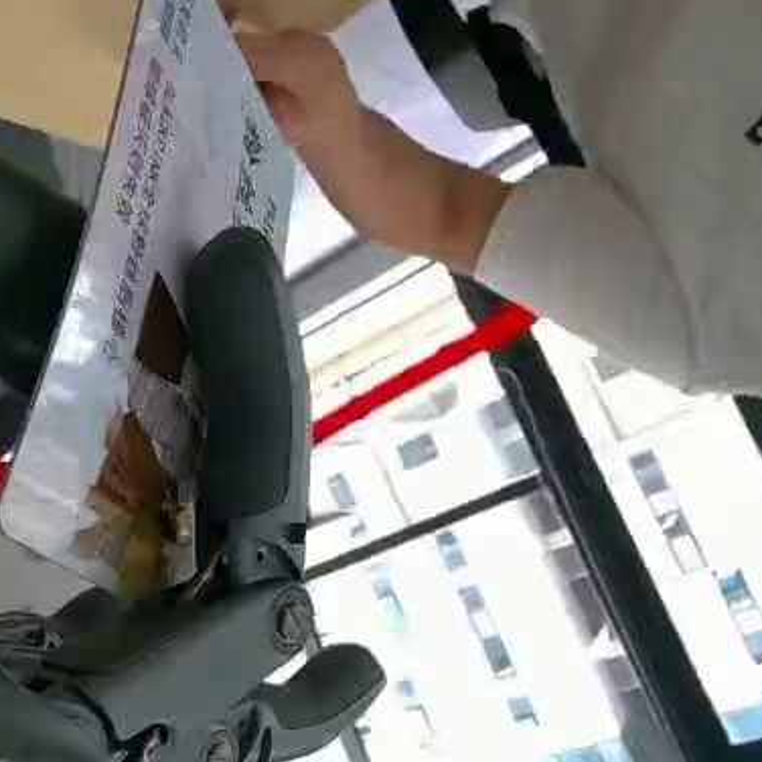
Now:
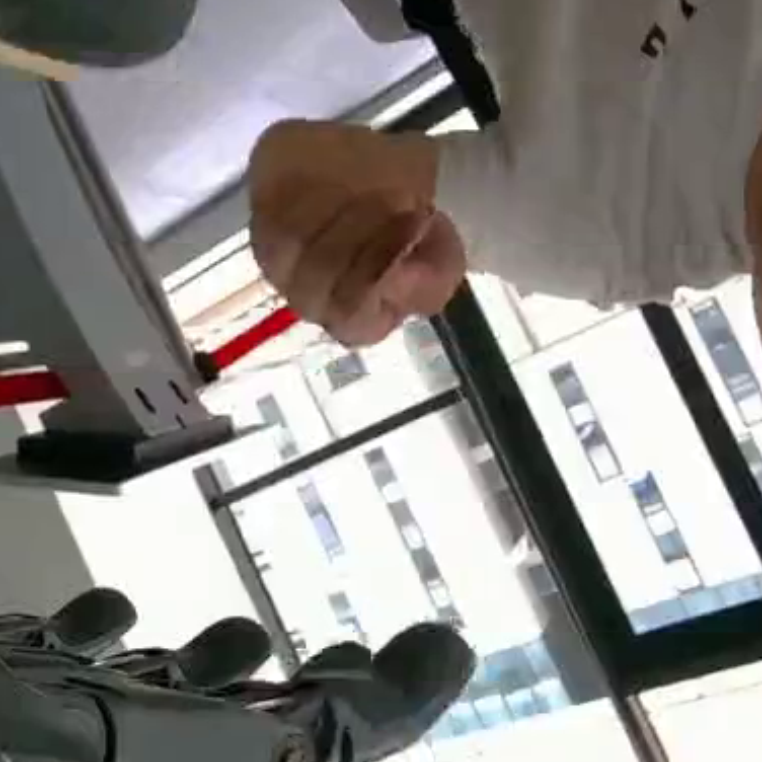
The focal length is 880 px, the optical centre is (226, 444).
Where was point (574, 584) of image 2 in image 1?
[658, 681]
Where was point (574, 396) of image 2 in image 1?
[655, 484]
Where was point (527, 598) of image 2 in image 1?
[606, 693]
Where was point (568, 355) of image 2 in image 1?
[650, 443]
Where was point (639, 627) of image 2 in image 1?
[736, 736]
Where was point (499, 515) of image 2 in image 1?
[577, 605]
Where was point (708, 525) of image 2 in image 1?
out of view
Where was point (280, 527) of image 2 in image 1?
[348, 609]
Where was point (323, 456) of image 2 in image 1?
[397, 541]
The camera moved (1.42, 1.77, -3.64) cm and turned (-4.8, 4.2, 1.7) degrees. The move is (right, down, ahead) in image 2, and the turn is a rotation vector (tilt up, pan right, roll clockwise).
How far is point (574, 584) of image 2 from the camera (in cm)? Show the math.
In image 1: (658, 681)
Lens distortion: small
With the camera's turn undone = (658, 681) rotated by (4.8, -4.2, -1.7) degrees = (579, 586)
Shift in x = 579 - 574 = 5 px, too small to triangulate
Depth ~ 346.8 cm
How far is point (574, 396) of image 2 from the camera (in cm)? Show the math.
In image 1: (655, 484)
Lens distortion: small
With the camera's turn undone = (655, 484) rotated by (4.8, -4.2, -1.7) degrees = (578, 399)
Shift in x = 578 - 574 = 4 px, too small to triangulate
Depth ~ 351.2 cm
